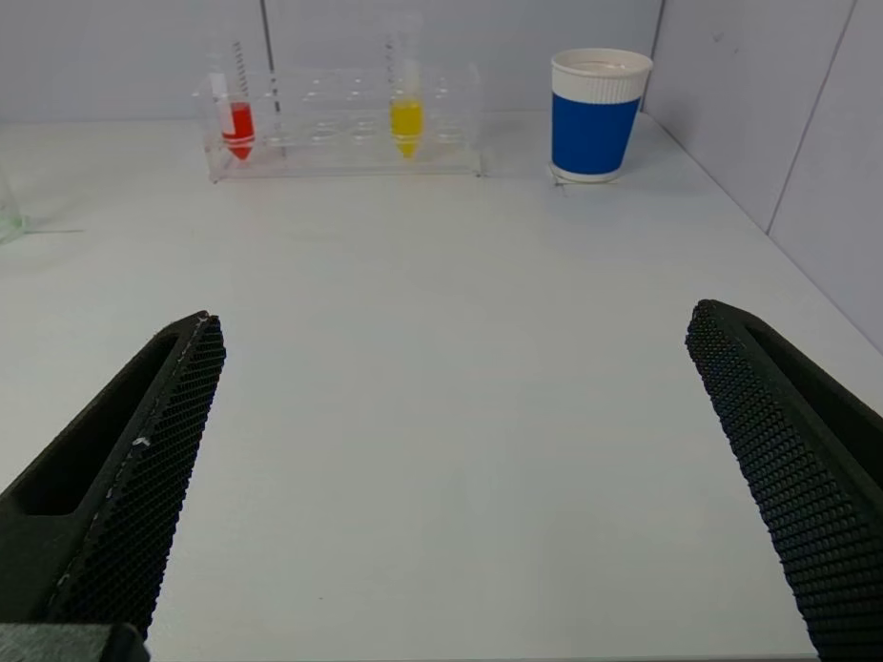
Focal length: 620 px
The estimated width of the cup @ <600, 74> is six centimetres.
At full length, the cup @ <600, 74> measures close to eleven centimetres.
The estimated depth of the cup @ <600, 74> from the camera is forty-six centimetres.
